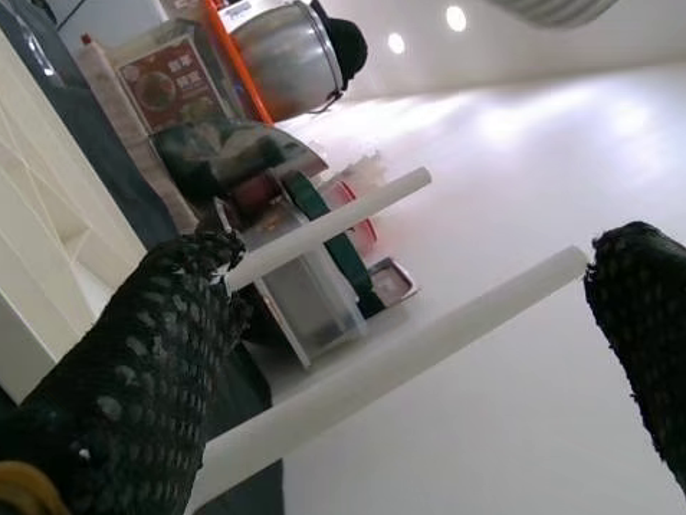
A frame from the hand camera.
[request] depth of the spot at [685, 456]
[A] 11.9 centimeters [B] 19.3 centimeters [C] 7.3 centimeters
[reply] [C]
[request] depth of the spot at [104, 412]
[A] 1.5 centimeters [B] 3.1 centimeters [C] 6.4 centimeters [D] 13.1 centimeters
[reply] [C]
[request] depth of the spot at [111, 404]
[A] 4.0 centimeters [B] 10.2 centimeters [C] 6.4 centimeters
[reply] [C]
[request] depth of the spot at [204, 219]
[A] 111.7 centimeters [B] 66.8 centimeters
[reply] [A]
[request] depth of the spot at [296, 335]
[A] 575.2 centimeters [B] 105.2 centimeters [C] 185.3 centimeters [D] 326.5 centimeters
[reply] [B]
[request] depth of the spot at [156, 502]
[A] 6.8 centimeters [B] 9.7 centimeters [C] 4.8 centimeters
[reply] [A]
